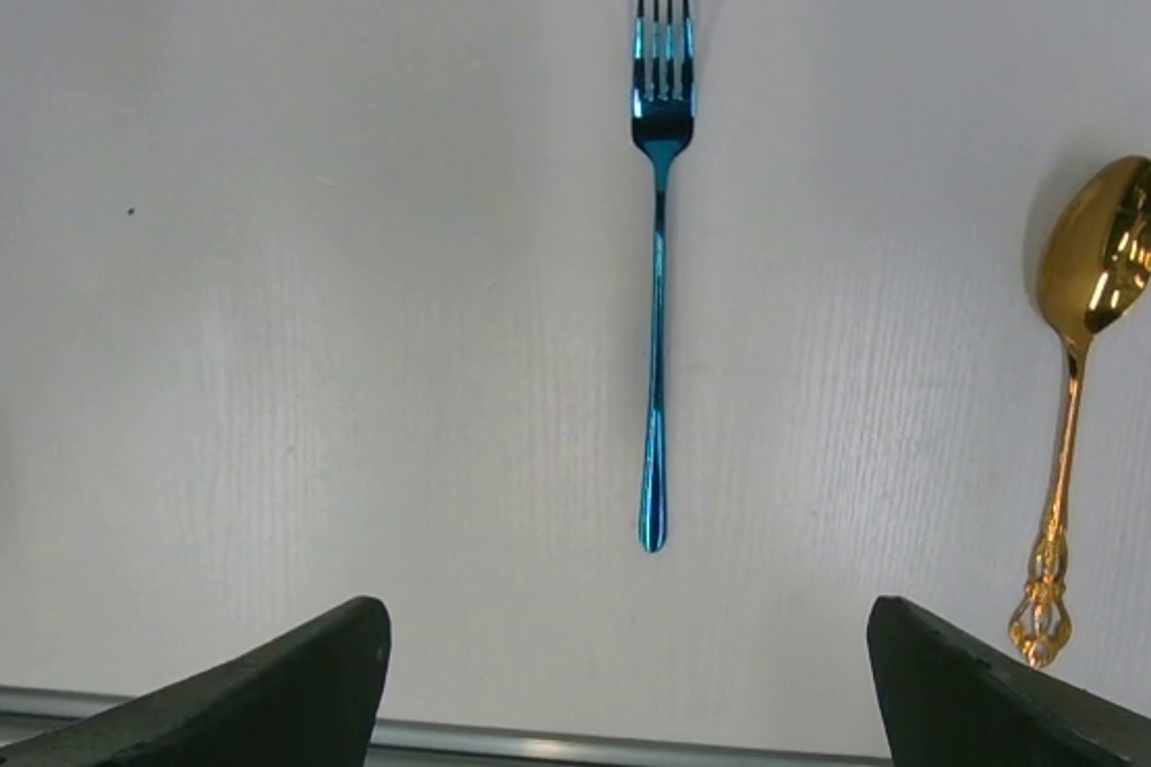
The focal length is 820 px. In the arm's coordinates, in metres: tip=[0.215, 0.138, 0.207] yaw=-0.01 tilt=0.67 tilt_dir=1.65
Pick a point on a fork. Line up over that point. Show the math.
Fork: at (666, 54)
Spot straight below the gripper: (661, 449)
Offset right in the picture ≈ 0.000 m
Offset up in the picture ≈ 0.149 m
Picture right, in the arm's axes = (cos(yaw), sin(yaw)) = (cos(-0.01), sin(-0.01)) = (1.000, -0.010)
Picture up, in the arm's axes = (-sin(yaw), cos(yaw)) = (0.010, 1.000)
Move = offset right × picture right + offset up × picture up = 0.000 × (1.000, -0.010) + 0.149 × (0.010, 1.000) = (0.001, 0.149) m
Goal = tip + move = (0.215, 0.138) + (0.001, 0.149) = (0.216, 0.287) m
Length of the move = √(0.001² + 0.149²) = 0.149 m
Lined up before the move (within 0.02 m)? 0.149 ≥ 0.02, so no
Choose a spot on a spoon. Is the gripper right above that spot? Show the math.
Spoon: at (1104, 249)
Spot straight below the gripper: (661, 449)
Offset right in the picture ≈ 0.157 m
Offset up in the picture ≈ 0.080 m
Picture right, in the arm's axes = (cos(yaw), sin(yaw)) = (cos(-0.01), sin(-0.01)) = (1.000, -0.010)
Picture up, in the arm's axes = (-sin(yaw), cos(yaw)) = (0.010, 1.000)
Move = offset right × picture right + offset up × picture up = 0.157 × (1.000, -0.010) + 0.080 × (0.010, 1.000) = (0.158, 0.078) m
Goal = tip + move = (0.215, 0.138) + (0.158, 0.078) = (0.373, 0.216) m
Length of the move = √(0.158² + 0.078²) = 0.176 m
Lined up (within 0.02 m)? 0.176 ≥ 0.02, so no
